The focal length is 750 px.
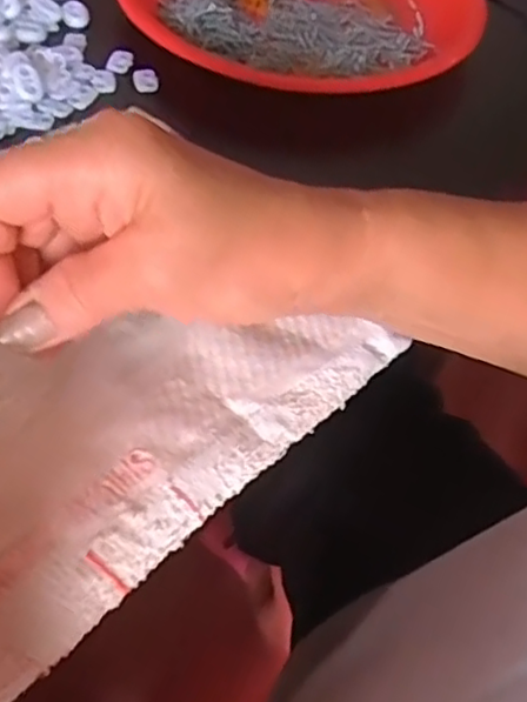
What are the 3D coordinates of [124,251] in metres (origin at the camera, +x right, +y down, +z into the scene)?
(-0.042, -0.030, 0.231)

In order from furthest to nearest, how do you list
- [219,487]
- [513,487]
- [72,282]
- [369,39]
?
1. [513,487]
2. [369,39]
3. [219,487]
4. [72,282]

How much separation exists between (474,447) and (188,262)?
418 mm

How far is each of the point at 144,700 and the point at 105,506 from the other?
74.4cm

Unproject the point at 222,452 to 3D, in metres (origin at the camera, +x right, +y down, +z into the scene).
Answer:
(-0.016, 0.039, 0.289)

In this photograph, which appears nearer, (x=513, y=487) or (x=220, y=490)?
(x=220, y=490)

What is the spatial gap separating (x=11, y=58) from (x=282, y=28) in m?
0.164

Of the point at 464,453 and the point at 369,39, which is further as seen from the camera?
the point at 464,453

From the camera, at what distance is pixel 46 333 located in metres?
0.255

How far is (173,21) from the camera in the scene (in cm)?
46.2

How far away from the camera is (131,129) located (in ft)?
0.739

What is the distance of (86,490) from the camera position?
274mm

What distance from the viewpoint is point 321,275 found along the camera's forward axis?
0.828ft

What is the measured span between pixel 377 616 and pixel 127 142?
0.735 ft

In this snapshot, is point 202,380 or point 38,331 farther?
point 202,380

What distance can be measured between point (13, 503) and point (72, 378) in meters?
0.059

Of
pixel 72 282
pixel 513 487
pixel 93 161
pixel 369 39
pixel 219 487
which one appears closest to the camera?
pixel 93 161

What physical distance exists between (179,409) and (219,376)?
23mm

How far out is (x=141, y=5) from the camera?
0.442 meters

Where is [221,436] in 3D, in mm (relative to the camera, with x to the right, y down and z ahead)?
(-16, 34, 292)

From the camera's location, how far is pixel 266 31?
1.535ft

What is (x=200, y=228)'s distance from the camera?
0.753 feet

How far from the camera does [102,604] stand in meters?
0.258
